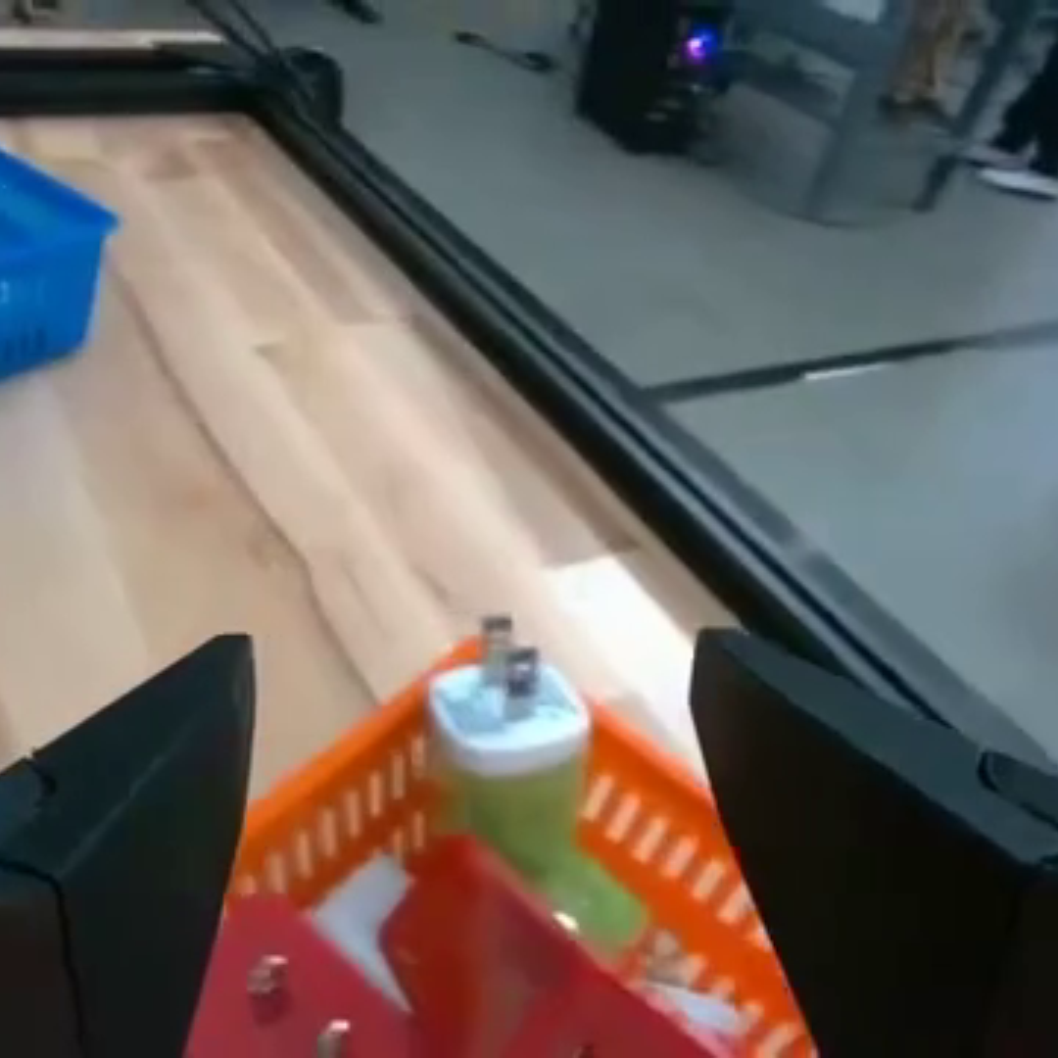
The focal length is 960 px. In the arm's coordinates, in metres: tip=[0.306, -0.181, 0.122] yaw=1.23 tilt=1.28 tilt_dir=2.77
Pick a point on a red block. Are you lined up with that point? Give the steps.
Red block: at (456, 938)
Where the gripper would land, going straight down: (425, 1008)
Gap right in the image ≈ 0.005 m
Gap up in the image ≈ 0.011 m
Image right, in the arm's axes = (cos(yaw), sin(yaw)) = (cos(1.23), sin(1.23)) = (0.334, 0.942)
Image up, in the arm's axes = (-sin(yaw), cos(yaw)) = (-0.942, 0.334)
Move = gap right × image right + gap up × image up = 0.005 × (0.334, 0.942) + 0.011 × (-0.942, 0.334) = (-0.009, 0.008) m
New position = tip + move = (0.306, -0.181) + (-0.009, 0.008) = (0.297, -0.173) m
Length of the move = √((-0.009)² + 0.008²) = 0.012 m
Lined up (within 0.02 m)? 0.012 < 0.02, so yes
